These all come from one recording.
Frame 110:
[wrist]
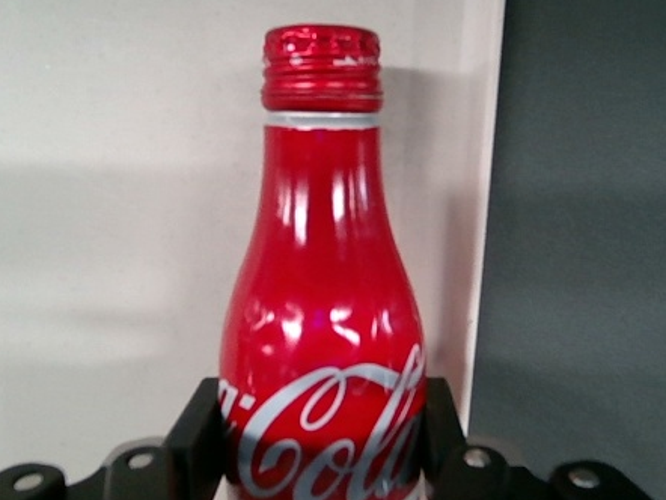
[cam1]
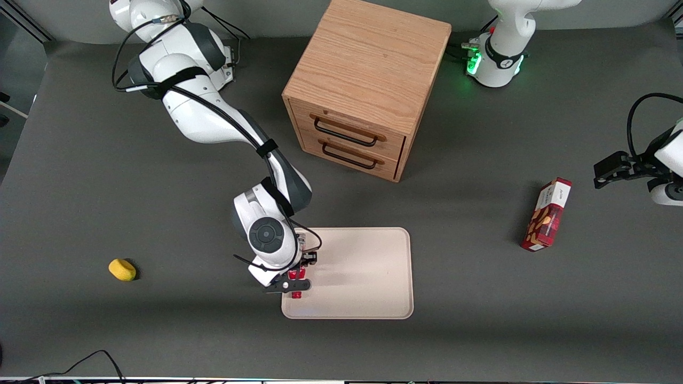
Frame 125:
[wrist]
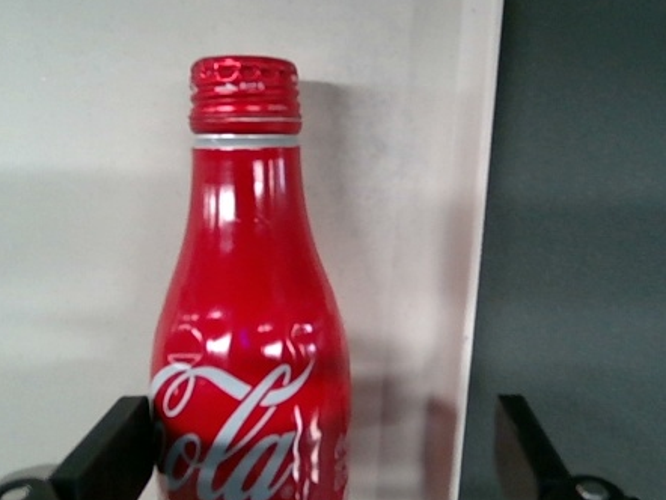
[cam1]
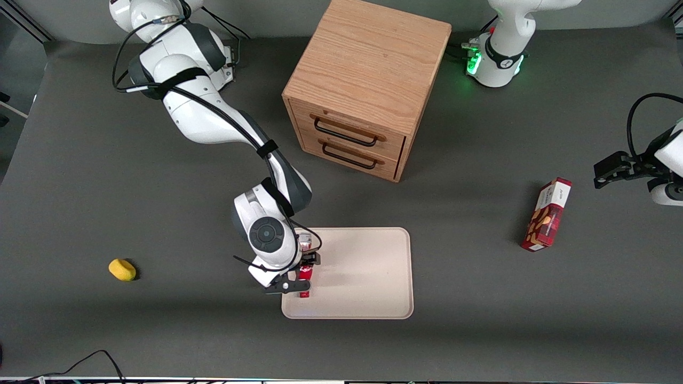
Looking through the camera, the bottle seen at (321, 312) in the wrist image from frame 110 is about 12 centimetres away.
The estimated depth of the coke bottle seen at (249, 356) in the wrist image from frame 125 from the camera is 13 centimetres.
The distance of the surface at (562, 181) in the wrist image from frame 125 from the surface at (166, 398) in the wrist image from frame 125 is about 13 centimetres.
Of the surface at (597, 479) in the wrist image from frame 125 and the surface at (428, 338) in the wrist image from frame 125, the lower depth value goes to the surface at (597, 479) in the wrist image from frame 125.
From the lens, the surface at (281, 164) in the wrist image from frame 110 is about 12 centimetres away.
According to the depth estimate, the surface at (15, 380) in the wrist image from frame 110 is 20 centimetres from the camera.
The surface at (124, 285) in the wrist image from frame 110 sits 19 centimetres from the camera.
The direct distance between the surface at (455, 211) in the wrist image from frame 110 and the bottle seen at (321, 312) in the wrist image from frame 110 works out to 8 centimetres.
